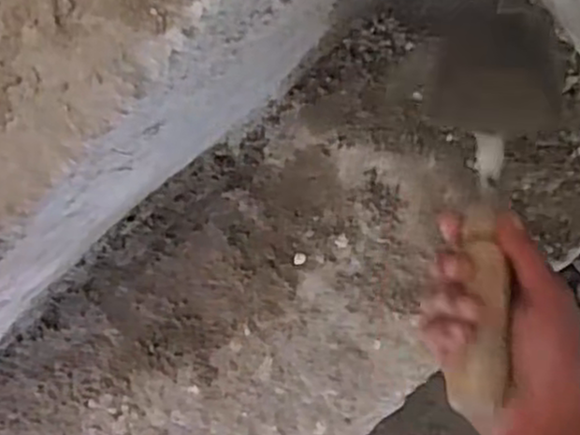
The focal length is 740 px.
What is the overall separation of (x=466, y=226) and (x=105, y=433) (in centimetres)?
36.5

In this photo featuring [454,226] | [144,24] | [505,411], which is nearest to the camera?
[144,24]

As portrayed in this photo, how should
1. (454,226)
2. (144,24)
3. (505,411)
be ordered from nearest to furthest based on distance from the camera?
(144,24)
(505,411)
(454,226)

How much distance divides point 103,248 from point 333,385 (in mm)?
221

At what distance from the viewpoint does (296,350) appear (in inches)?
23.88

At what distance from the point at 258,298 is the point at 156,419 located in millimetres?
136

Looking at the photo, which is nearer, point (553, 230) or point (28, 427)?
point (553, 230)

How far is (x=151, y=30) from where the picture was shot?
1.112 feet

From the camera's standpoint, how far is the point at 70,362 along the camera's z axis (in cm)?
63.9

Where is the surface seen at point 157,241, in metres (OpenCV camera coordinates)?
(-0.108, 0.020, 0.619)

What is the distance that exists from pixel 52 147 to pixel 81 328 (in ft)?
1.034

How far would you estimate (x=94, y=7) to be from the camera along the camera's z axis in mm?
340

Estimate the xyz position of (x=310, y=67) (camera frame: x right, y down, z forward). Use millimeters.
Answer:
(16, -115, 574)

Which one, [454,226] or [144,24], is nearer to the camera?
[144,24]

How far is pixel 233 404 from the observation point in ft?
2.032

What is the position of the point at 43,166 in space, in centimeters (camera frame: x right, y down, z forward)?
(-11.5, -2.4, 35.8)

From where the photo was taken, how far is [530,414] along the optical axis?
15.77 inches

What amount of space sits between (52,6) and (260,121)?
26.2 cm

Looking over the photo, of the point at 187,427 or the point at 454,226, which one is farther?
the point at 187,427

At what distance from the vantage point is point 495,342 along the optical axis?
0.416m

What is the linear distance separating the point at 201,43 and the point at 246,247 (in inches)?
10.59

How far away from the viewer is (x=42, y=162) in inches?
14.09

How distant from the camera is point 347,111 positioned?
23.20 inches
